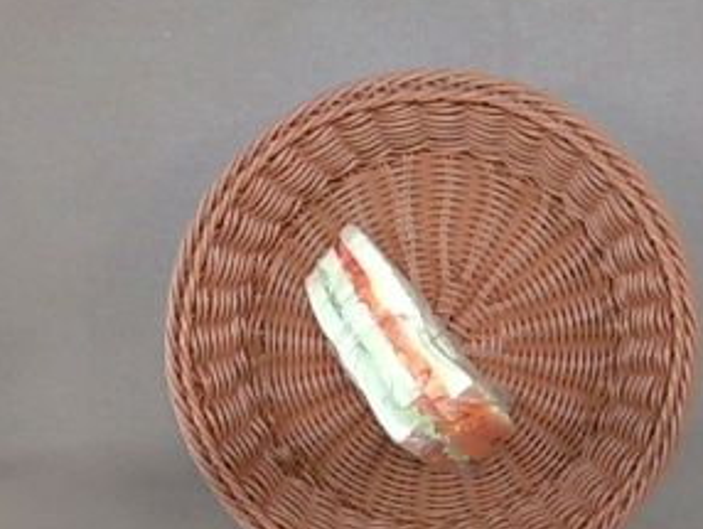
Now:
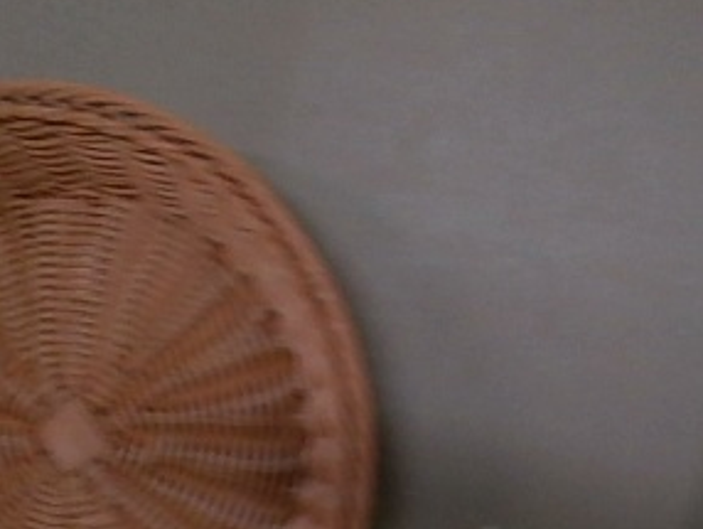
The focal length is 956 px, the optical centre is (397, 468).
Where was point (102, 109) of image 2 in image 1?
[413, 84]
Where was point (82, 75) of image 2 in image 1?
[346, 72]
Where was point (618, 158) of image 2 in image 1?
out of view
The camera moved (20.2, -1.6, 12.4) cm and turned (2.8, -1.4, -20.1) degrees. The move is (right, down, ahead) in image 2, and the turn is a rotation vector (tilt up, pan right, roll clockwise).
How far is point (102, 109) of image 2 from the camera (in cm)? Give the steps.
Same point in image 1: (413, 84)
Lens distortion: small
Corrected for the turn = (413, 84) rotated by (-2.8, 1.4, 20.1) degrees = (556, 168)
Shift in x = 556 - 102 = 454 px
Pixels from centre = 556 - 397 = 159 px
Depth = (focal length * move right - pixels from centre * move ahead) / shift = (956 * 20.2 - 159 * 12.4) / 454 = (19311.2 - 1971.6) / 454 = 17339.6 / 454 = 38.2 cm
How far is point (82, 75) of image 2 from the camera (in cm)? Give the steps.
Same point in image 1: (346, 72)
Lens distortion: small
Corrected for the turn = (346, 72) rotated by (-2.8, 1.4, 20.1) degrees = (498, 135)
Shift in x = 498 - 82 = 416 px
Pixels from centre = 498 - 397 = 101 px
Depth = (focal length * move right - pixels from centre * move ahead) / shift = (956 * 20.2 - 101 * 12.4) / 416 = (19311.2 - 1252.4) / 416 = 18058.8 / 416 = 43.4 cm
